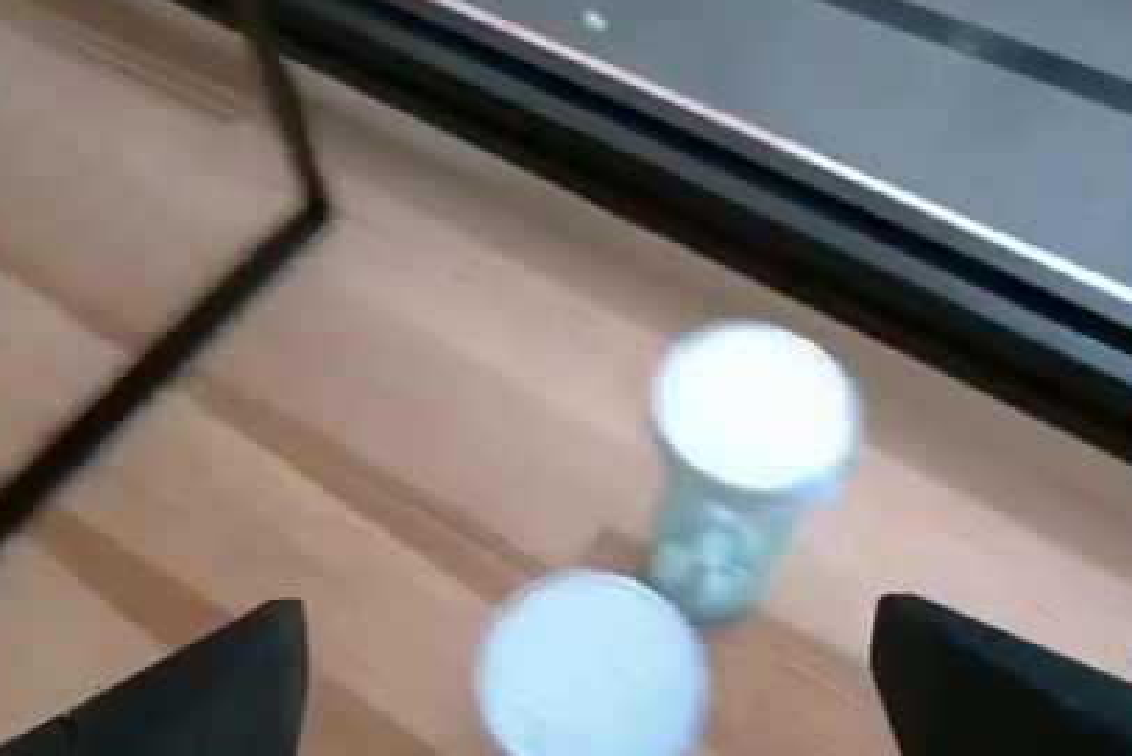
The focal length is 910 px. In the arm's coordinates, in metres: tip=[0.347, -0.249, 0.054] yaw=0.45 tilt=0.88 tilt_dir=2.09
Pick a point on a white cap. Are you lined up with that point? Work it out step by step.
White cap: at (592, 662)
Going straight down, the gripper lands at: (607, 628)
Gap right in the image ≈ -0.002 m
Gap up in the image ≈ -0.005 m
Image right, in the arm's axes = (cos(yaw), sin(yaw)) = (cos(0.45), sin(0.45)) = (0.900, 0.435)
Image up, in the arm's axes = (-sin(yaw), cos(yaw)) = (-0.435, 0.900)
Move = gap right · image right + gap up · image up = -0.002 · (0.900, 0.435) + (-0.005) · (-0.435, 0.900) = (0.000, -0.005) m
Target = tip + move = (0.347, -0.249) + (0.000, -0.005) = (0.347, -0.254) m
Length of the move = √(0.000² + (-0.005)²) = 0.005 m
Lined up (within 0.02 m)? 0.005 < 0.02, so yes
